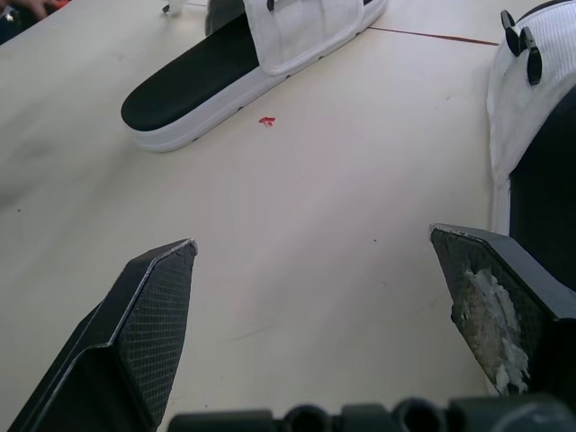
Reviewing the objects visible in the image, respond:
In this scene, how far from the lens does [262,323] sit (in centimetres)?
16.5

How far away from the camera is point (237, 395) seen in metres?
0.148

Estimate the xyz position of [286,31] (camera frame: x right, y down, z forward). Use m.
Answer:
(-0.002, -0.139, 0.259)

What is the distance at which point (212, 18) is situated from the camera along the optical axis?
0.974ft

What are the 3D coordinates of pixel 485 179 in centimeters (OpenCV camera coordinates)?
(10.0, -2.0, 17.7)

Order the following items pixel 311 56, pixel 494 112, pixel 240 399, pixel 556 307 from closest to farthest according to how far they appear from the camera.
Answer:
pixel 556 307
pixel 240 399
pixel 494 112
pixel 311 56

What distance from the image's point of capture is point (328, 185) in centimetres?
20.3

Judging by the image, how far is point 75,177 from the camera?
10.99 inches

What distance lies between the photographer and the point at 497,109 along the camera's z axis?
19.4 cm

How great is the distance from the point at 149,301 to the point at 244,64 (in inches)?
9.14

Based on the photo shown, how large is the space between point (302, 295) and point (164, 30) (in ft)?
1.255

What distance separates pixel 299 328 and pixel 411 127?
0.450 feet

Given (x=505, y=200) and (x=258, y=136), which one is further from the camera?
(x=258, y=136)

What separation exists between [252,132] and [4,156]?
0.255 metres

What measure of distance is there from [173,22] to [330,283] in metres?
0.394

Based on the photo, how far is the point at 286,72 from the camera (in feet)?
0.905

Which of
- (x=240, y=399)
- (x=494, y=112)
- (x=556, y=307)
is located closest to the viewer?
(x=556, y=307)

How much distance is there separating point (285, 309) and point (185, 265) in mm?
81

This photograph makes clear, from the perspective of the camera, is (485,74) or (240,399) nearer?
(240,399)

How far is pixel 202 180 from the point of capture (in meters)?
0.240

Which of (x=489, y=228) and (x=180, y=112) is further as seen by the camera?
(x=180, y=112)

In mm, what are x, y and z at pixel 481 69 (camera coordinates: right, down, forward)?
(125, -97, 225)

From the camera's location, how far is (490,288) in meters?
0.072
